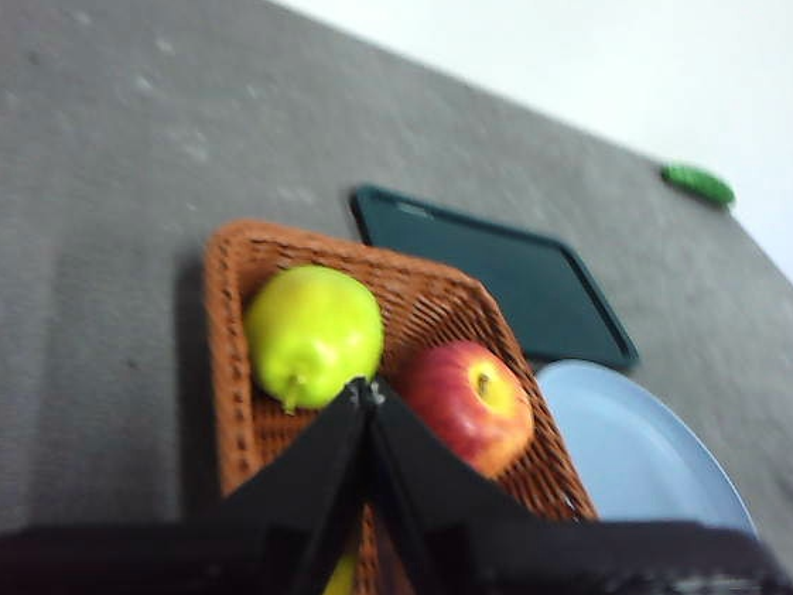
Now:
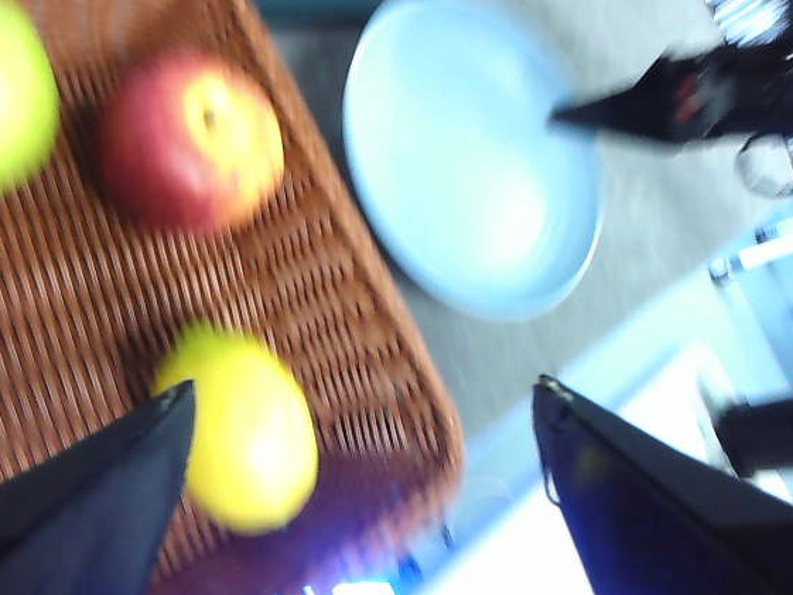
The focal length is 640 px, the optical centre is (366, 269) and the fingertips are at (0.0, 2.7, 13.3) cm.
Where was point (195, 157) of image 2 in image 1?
[474, 407]
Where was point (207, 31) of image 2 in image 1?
[474, 332]
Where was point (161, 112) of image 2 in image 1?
[453, 371]
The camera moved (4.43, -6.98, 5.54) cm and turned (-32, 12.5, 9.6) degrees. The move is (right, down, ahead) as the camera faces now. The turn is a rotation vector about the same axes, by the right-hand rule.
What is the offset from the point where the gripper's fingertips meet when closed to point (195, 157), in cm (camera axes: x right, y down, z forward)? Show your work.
In image 1: (474, 407)
Lens distortion: small
With the camera's turn undone = (474, 407) rotated by (32, -12.5, -9.6) degrees = (322, 30)
Parallax in x = 322 - 195 = 127 px
Pixels from centre = 322 - 366 = -44 px
Depth = (focal length · move right - pixels from centre · move ahead) / parallax = (640 · 4.43 - (-44) · 5.54) / 127 = (2835.2 - (-243.76)) / 127 = 3078.96 / 127 = 24.2 cm
Right of the camera = (x - centre x) · depth / focal length = (195 - 366) · 24.2 / 640 = -6.5 cm
Down from the camera = (y - centre y) · depth / focal length = (157 - 269) · 24.2 / 640 = -4.2 cm
From the fingertips = (right, down, depth) - fingertips = (-6.5, -4.2, 24.2) - (0.0, 2.7, 13.3) = (-6.5, -6.9, 10.9) cm
Would closing now pinch that exact spot? no
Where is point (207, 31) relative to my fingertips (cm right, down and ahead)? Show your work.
In image 1: (474, 332)
Lens distortion: small
With the camera's turn undone = (474, 332) rotated by (32, -12.5, -9.6) degrees = (311, -56)
Parallax in x = 311 - 207 = 104 px
Pixels from centre = 311 - 366 = -55 px
Depth = (focal length · move right - pixels from centre · move ahead) / parallax = (640 · 4.43 - (-55) · 5.54) / 104 = (2835.2 - (-304.7)) / 104 = 3139.9 / 104 = 30.2 cm
Right of the camera = (x - centre x) · depth / focal length = (207 - 366) · 30.2 / 640 = -7.5 cm
Down from the camera = (y - centre y) · depth / focal length = (31 - 269) · 30.2 / 640 = -11.2 cm
From the fingertips = (right, down, depth) - fingertips = (-7.5, -11.2, 30.2) - (0.0, 2.7, 13.3) = (-7.5, -13.9, 16.9) cm
Would closing now pinch that exact spot? no
